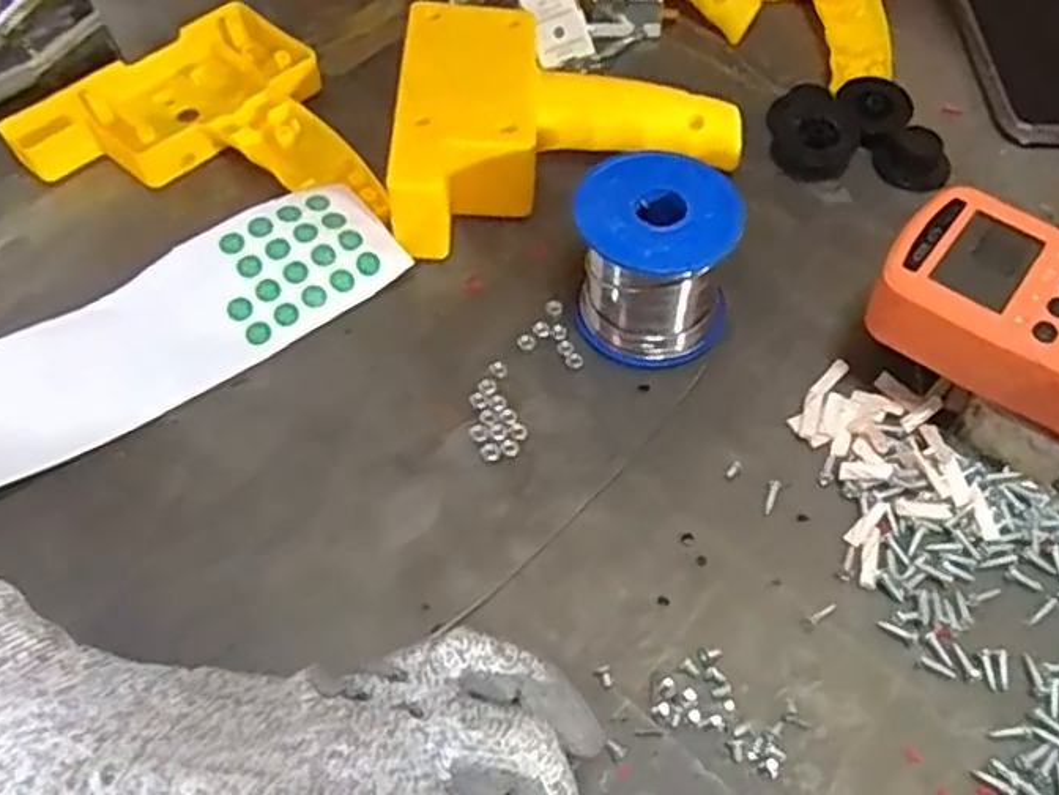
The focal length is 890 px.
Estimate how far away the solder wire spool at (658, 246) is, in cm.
35.9
